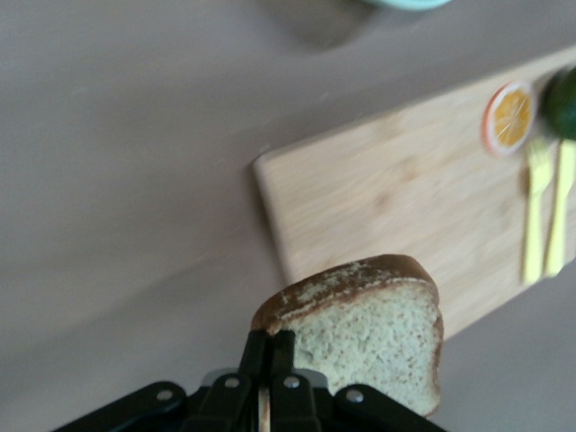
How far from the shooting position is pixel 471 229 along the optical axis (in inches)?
13.26

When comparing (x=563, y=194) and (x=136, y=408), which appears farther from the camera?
(x=563, y=194)

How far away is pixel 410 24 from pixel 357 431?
26.2 centimetres

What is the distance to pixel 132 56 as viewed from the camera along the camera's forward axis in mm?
207

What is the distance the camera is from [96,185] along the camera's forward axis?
0.720 ft

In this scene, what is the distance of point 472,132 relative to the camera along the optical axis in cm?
30.0

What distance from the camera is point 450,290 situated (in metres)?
0.354

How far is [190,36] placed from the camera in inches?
8.44

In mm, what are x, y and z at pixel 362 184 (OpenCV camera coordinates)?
(54, -22, 274)

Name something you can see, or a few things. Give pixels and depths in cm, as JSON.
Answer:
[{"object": "cutting board", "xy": [414, 204], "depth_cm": 29.9}]

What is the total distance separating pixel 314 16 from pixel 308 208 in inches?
4.82

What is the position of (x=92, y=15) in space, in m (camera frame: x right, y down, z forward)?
(-0.099, -0.102, 0.194)

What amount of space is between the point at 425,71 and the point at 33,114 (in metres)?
0.255

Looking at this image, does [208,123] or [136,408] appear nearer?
[136,408]

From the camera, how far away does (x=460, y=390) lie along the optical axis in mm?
439

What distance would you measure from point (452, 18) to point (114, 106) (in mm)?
242

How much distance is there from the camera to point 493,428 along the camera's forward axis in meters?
0.501

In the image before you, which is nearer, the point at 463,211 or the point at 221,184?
the point at 221,184
